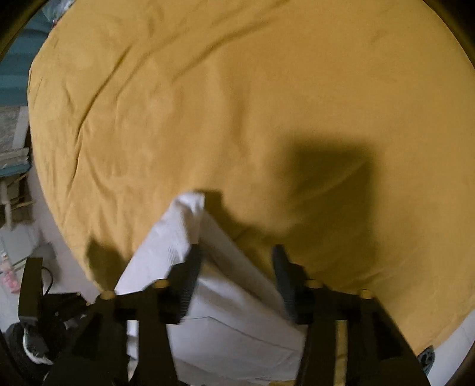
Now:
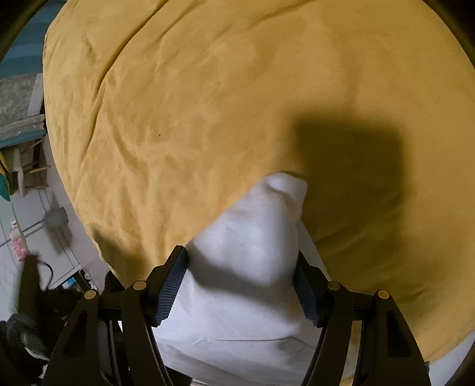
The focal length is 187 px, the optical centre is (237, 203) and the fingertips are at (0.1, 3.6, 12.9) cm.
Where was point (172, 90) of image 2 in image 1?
[126, 138]
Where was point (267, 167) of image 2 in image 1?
[187, 187]
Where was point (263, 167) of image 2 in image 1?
[185, 187]
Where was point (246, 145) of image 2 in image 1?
[172, 172]
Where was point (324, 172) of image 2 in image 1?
[227, 185]
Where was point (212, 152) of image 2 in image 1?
[153, 180]
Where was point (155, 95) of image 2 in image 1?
[116, 142]
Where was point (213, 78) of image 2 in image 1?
[150, 127]
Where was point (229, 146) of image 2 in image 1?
[162, 175]
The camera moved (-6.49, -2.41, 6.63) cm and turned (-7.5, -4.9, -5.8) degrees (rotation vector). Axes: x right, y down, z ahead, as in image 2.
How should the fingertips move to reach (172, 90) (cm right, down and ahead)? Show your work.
In image 1: (126, 138)
Lens distortion: too large to triangulate
Depth ~ 16.0 cm
Right of the camera ~ -6.8 cm
Down from the camera ~ -11.8 cm
Offset = (right, down, depth) - fingertips = (-6.8, -11.8, 16.0) - (0.1, 3.6, 12.9) = (-6.9, -15.4, 3.1) cm
Between the fingers? no
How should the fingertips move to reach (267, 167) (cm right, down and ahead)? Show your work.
In image 1: (187, 187)
Lens distortion: small
Corrected for the turn = (187, 187) rotated by (7.5, 4.9, 5.8) degrees = (206, 158)
Shift in x = 206 - 267 = -61 px
Pixels from centre = 206 - 237 = -31 px
Depth = (focal length * move right - pixels from centre * move ahead) / shift = (187 * (-6.49) - (-31) * 6.63) / (-61) = (-1213.63 - (-205.53)) / (-61) = -1008.1 / (-61) = 16.5 cm
Right of the camera = (x - centre x) * depth / focal length = (267 - 237) * 16.5 / 187 = 2.6 cm
Down from the camera = (y - centre y) * depth / focal length = (167 - 203) * 16.5 / 187 = -3.2 cm
Offset = (right, down, depth) - fingertips = (2.6, -3.2, 16.5) - (0.1, 3.6, 12.9) = (2.5, -6.8, 3.6) cm
Between the fingers? no
